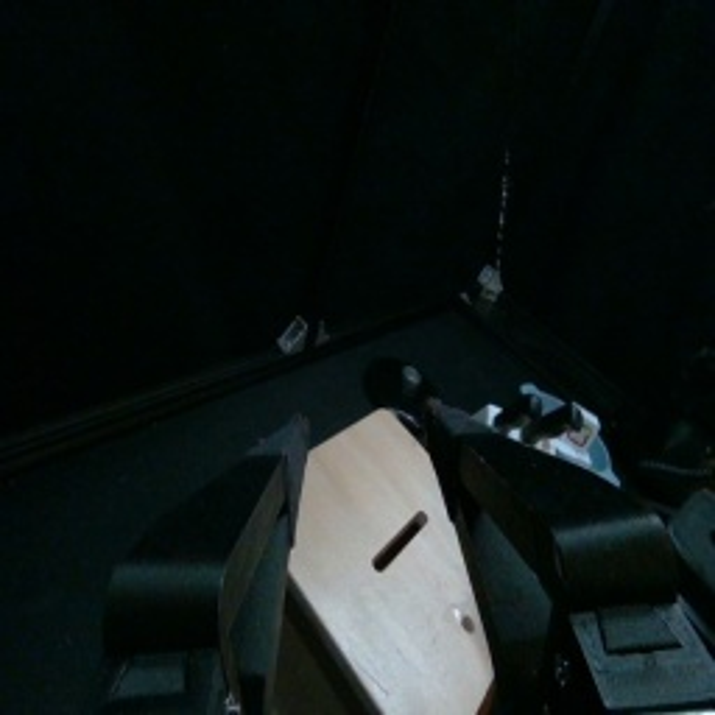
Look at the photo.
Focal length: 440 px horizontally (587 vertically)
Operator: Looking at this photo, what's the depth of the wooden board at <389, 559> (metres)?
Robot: 0.266 m
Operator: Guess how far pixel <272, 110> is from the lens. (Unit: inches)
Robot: 15.7 in
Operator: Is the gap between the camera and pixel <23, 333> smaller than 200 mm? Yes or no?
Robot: No
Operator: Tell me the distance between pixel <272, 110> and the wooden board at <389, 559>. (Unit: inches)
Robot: 12.2 in
